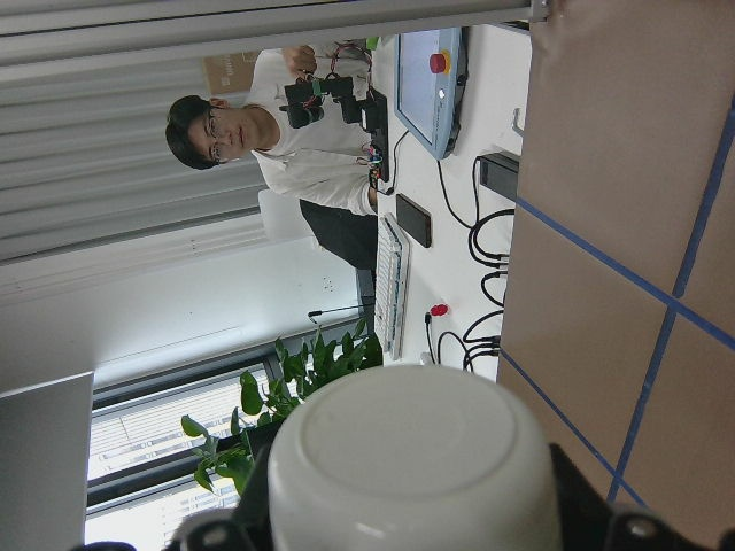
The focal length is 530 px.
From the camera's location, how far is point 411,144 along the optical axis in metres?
1.07

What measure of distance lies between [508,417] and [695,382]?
0.43 m

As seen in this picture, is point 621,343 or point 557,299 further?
point 557,299

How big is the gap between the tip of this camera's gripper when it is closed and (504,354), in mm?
636

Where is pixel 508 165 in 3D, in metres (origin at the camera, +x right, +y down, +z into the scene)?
(0.186, -0.148, 0.739)

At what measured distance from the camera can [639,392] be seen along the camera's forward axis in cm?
53.0

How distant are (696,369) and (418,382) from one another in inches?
16.85

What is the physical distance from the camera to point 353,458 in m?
0.11

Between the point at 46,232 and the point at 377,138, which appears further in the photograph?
the point at 46,232

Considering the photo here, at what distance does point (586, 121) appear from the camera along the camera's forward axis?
1.665 feet

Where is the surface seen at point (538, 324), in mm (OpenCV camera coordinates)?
(207, 66, 672)

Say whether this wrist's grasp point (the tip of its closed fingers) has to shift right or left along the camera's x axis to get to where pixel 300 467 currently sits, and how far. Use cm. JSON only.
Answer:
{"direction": "left", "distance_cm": 2.6}

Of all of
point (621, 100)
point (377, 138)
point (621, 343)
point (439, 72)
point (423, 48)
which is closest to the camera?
point (621, 100)

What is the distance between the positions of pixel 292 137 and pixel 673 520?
1.26 metres

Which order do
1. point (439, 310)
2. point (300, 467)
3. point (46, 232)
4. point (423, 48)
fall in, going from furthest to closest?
point (46, 232) > point (439, 310) > point (423, 48) > point (300, 467)

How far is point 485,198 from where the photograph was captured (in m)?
0.85

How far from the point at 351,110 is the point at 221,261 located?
2609 millimetres

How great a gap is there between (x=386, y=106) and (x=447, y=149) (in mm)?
306

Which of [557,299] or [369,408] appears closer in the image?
[369,408]

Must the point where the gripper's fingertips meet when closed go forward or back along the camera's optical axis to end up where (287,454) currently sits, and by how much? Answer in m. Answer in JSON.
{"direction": "back", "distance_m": 0.049}

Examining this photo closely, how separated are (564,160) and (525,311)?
8.62 inches

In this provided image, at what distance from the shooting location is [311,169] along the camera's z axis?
156.8 cm

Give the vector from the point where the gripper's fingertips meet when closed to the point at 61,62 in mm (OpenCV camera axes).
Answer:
(-239, -213, 226)

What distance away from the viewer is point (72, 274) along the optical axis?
10.766 feet

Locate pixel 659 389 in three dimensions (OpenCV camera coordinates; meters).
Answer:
(0.271, 0.111, 0.502)

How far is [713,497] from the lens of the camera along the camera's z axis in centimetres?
47.2

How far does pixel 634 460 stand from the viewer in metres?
0.56
